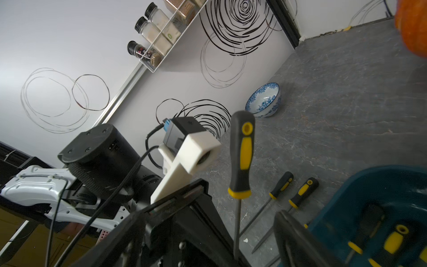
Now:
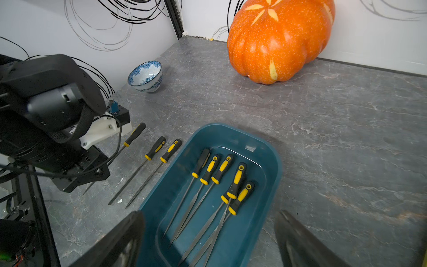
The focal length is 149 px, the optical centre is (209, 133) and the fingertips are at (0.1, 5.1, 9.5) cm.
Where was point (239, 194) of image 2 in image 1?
out of view
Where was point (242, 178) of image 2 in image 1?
out of view
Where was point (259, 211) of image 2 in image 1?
out of view
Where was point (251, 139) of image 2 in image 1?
out of view
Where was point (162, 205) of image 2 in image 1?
out of view
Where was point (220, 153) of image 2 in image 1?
[415, 220]
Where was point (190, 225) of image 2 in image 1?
out of view
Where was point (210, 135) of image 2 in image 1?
[383, 184]
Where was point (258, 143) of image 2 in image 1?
out of view
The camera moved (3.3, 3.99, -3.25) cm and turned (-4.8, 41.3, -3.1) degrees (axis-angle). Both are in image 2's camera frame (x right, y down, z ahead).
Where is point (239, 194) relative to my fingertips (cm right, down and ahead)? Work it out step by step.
Match in image 1: out of view, so can't triangulate
Depth ~ 25.8 cm
Right of the camera ~ 5.3 cm
Down from the camera ~ 10.0 cm
From the fingertips = (right, down, depth) - fingertips = (5.3, 10.0, 25.8) - (0.1, 5.1, 9.5) = (5.2, 4.9, 16.3) cm
Would the fingertips close on that exact spot? no
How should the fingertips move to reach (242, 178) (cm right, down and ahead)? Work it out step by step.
Match in image 1: out of view, so can't triangulate
Depth ~ 26.3 cm
Right of the camera ~ 5.9 cm
Down from the camera ~ 7.5 cm
From the fingertips = (right, down, depth) - fingertips = (5.9, 7.5, 26.3) - (0.1, 5.1, 9.5) = (5.8, 2.4, 16.8) cm
Would the fingertips close on that exact spot? no
